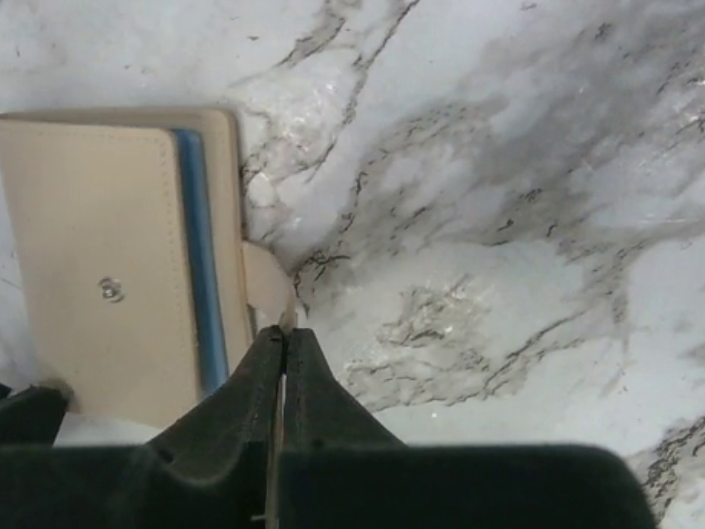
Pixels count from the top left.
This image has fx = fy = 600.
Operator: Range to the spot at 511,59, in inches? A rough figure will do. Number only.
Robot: 6
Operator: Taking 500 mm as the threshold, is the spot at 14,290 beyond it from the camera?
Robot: No.
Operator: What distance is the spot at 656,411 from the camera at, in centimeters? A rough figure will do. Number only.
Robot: 18
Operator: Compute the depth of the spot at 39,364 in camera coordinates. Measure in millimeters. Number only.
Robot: 212
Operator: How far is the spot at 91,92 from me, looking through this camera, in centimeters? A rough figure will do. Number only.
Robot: 19
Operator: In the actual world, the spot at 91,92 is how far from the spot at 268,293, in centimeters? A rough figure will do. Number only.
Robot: 9
